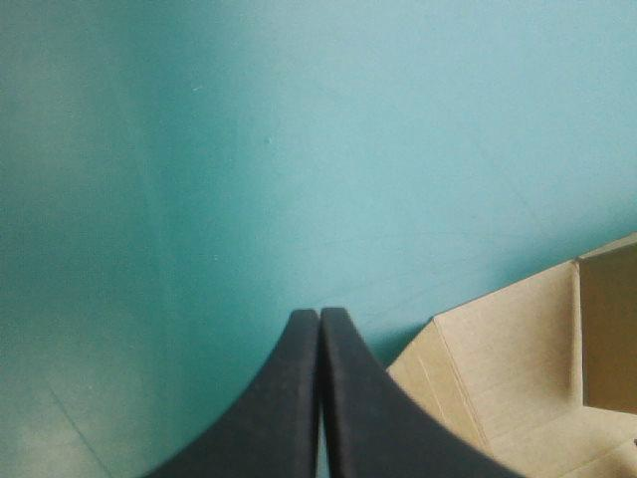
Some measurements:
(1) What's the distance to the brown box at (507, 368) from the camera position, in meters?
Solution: ~0.285 meters
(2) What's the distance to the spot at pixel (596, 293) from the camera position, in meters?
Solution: ~0.284 meters
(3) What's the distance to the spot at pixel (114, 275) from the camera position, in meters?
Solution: ~0.274 meters
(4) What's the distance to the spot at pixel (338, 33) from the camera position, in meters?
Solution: ~0.315 meters
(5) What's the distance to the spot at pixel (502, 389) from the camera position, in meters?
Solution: ~0.283 meters
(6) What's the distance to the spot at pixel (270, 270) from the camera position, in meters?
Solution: ~0.282 meters
